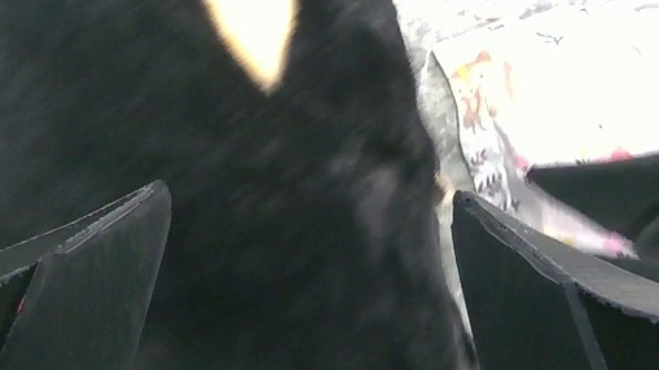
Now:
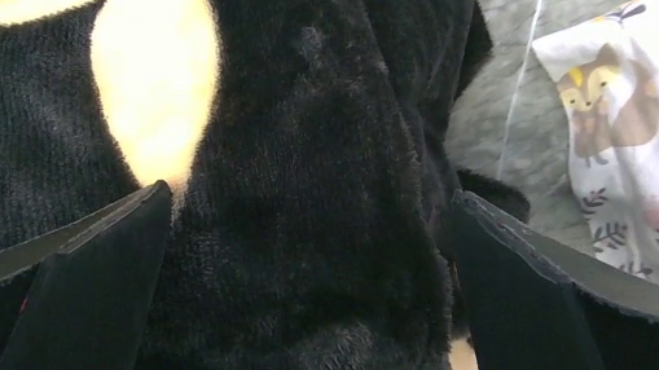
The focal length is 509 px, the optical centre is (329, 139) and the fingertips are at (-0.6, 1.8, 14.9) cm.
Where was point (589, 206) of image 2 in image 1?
[474, 165]
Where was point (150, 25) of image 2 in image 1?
out of view
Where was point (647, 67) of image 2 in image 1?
[510, 63]
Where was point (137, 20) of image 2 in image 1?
out of view
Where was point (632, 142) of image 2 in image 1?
[503, 113]
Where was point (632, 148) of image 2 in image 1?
[503, 116]
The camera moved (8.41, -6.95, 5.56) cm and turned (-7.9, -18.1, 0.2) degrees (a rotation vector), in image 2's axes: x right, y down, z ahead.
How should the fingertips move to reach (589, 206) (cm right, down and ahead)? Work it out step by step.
Same point in image 1: (474, 165)
Lens distortion: small
Corrected for the turn = (474, 165) rotated by (7.9, 18.1, -0.2) degrees = (673, 92)
Shift in y = 92 - 206 = -114 px
Pixels from centre = 92 - 139 = -47 px
Depth = (focal length * move down - pixels from centre * move ahead) / shift = (509 * (-6.95) - (-47) * 5.56) / (-114) = (-3537.55 - (-261.32)) / (-114) = -3276.23 / (-114) = 28.7 cm
Right of the camera ~ 14.8 cm
Down from the camera ~ 3.8 cm
Offset = (right, down, depth) - fingertips = (14.8, 3.8, 28.7) - (-0.6, 1.8, 14.9) = (15.4, 2.0, 13.8) cm
Would closing now pinch that exact spot? no
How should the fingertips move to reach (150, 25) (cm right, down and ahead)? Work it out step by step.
Same point in image 1: out of view, so can't triangulate
Depth ~ 15.7 cm
Right of the camera = (x - centre x) * depth / focal length = (150 - 329) * 15.7 / 509 = -5.5 cm
Down from the camera = (y - centre y) * depth / focal length = (25 - 139) * 15.7 / 509 = -3.5 cm
Offset = (right, down, depth) - fingertips = (-5.5, -3.5, 15.7) - (-0.6, 1.8, 14.9) = (-4.9, -5.3, 0.8) cm
Would closing now pinch that exact spot? no
